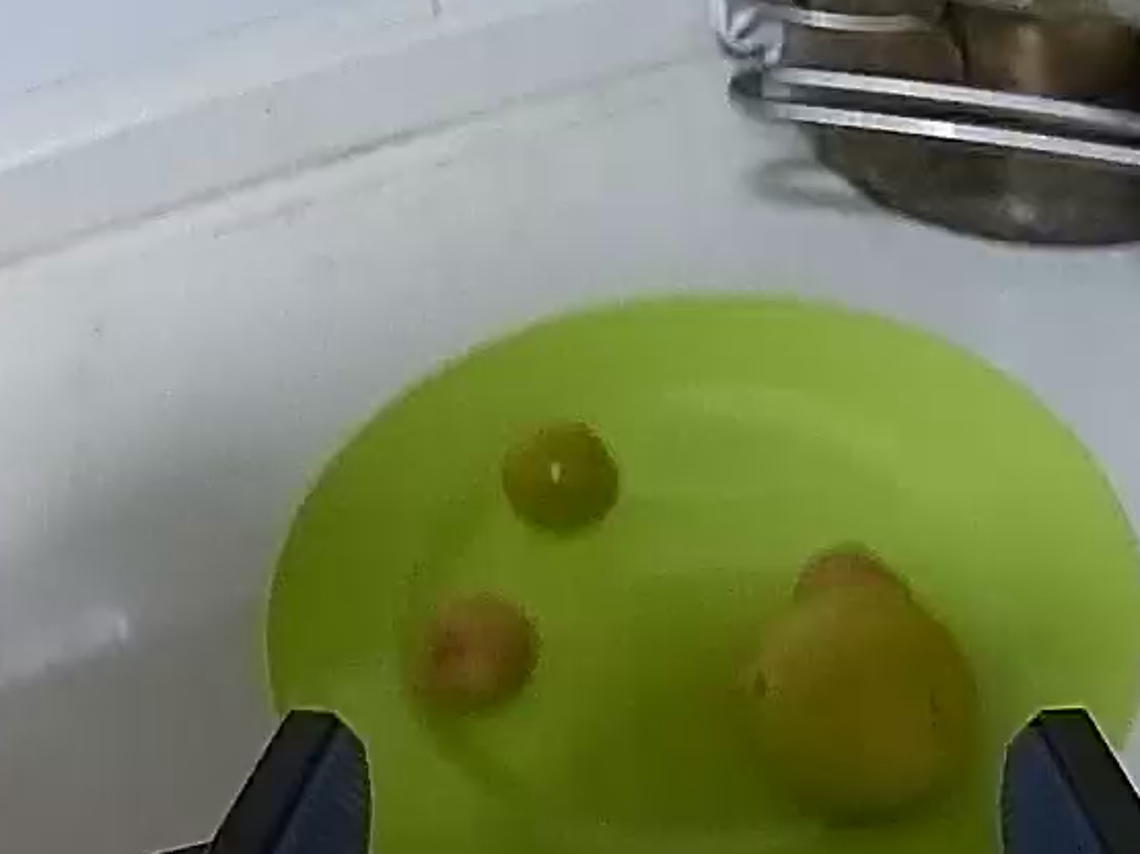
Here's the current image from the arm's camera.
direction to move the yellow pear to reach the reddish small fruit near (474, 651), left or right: left
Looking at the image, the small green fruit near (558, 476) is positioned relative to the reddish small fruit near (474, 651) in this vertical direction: up.
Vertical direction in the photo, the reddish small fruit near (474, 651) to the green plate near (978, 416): up.
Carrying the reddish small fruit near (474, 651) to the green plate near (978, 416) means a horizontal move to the right in the frame.
